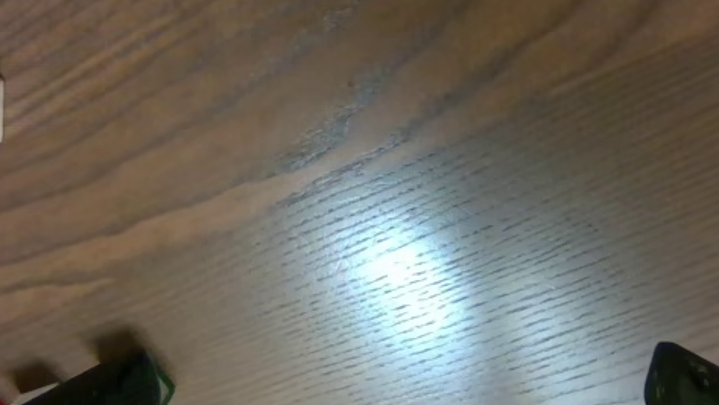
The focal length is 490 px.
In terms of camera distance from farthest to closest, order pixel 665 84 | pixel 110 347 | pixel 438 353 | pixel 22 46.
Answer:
pixel 110 347
pixel 438 353
pixel 22 46
pixel 665 84

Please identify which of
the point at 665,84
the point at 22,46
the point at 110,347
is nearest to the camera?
the point at 665,84

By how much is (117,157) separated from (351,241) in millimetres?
107

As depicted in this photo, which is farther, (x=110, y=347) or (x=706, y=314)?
(x=110, y=347)

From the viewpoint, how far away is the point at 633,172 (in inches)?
7.50

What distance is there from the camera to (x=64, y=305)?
10.20 inches

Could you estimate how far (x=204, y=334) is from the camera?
0.255 m

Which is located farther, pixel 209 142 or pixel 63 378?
pixel 63 378

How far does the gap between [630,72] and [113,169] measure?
215 mm

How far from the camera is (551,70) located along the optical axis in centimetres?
17.9

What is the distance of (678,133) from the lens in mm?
182

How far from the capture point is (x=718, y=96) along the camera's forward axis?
17.4cm

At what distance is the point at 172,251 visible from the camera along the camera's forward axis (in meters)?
0.236

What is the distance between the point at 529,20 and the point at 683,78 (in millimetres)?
61

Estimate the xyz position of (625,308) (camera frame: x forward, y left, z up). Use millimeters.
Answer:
(217, -122, -48)

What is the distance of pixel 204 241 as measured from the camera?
23.1 centimetres

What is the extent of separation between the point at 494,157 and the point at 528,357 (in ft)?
0.346

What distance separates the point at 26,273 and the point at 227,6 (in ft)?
0.563

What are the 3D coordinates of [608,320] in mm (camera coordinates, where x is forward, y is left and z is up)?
(221, -116, -55)

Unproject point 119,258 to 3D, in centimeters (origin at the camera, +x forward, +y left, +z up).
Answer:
(24.2, 11.4, -2.7)

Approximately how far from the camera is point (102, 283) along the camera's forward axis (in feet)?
0.821

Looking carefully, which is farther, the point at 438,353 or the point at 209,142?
the point at 438,353

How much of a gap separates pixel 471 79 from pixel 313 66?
60 millimetres
